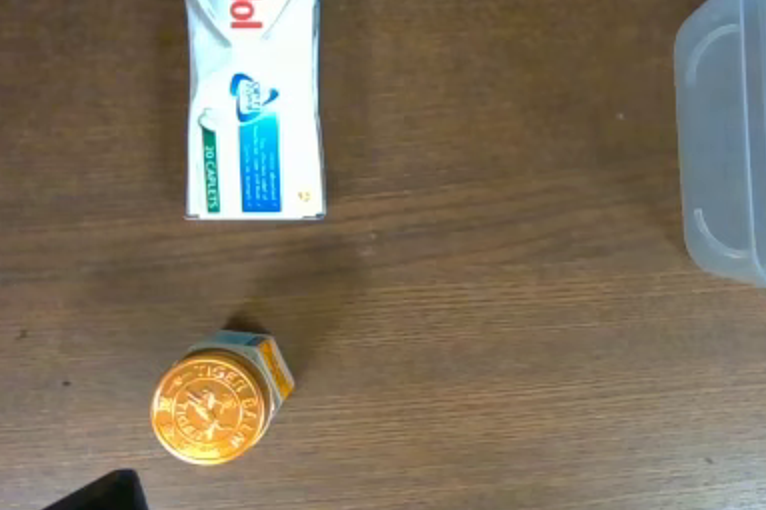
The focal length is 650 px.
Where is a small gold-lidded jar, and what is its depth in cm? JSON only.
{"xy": [225, 389], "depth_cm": 22.1}
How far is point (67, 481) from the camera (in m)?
0.270
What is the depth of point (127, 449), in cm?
27.1
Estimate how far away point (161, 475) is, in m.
0.273
